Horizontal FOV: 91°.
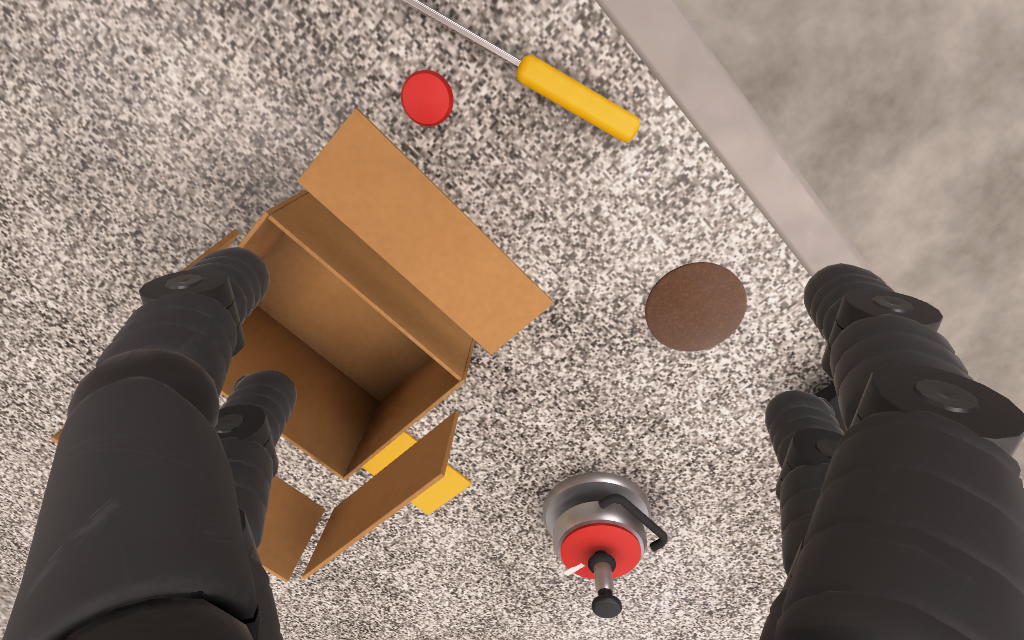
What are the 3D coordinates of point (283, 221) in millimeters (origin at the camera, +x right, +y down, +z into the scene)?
(-135, -58, 301)

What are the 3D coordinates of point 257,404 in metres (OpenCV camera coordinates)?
(-0.065, 0.022, 0.131)

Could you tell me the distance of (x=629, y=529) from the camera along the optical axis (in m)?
0.471

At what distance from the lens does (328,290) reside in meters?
0.424

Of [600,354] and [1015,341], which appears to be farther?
[1015,341]

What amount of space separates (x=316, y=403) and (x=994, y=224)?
1638 millimetres

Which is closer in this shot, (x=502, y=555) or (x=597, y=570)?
(x=597, y=570)

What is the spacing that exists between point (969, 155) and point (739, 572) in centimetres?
124.2

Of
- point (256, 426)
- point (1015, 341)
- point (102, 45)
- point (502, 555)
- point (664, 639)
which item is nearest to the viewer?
point (256, 426)

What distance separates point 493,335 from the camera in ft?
1.060

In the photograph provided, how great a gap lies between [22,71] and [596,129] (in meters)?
0.409

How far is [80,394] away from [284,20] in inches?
13.76

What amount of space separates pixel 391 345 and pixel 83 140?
0.274 metres

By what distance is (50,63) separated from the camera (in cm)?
35.7

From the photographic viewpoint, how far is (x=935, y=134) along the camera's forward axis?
3.880 ft

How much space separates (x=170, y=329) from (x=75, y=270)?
0.468 metres

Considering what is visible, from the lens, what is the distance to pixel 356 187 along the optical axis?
0.285 metres

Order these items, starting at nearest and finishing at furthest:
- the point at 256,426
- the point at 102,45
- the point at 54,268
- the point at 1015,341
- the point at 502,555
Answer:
the point at 256,426
the point at 102,45
the point at 54,268
the point at 502,555
the point at 1015,341

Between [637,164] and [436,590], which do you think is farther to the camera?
[436,590]

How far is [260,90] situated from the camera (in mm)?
358

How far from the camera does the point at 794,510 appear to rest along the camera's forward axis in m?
0.105

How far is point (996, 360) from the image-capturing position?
144.0 centimetres

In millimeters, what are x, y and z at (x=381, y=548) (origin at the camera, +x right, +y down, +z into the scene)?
(-147, 257, 572)
